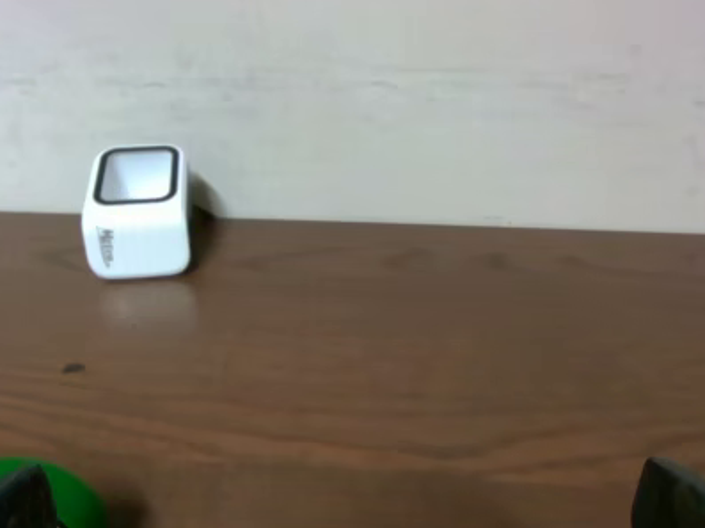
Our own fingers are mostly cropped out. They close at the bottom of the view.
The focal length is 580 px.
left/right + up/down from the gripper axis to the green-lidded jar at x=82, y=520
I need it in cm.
The in-plane displacement from the gripper axis to the green-lidded jar at x=82, y=520 amounts to 10.5 centimetres to the left and 10.8 centimetres down.
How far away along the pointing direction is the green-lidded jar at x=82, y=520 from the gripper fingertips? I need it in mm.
About 106 millimetres.
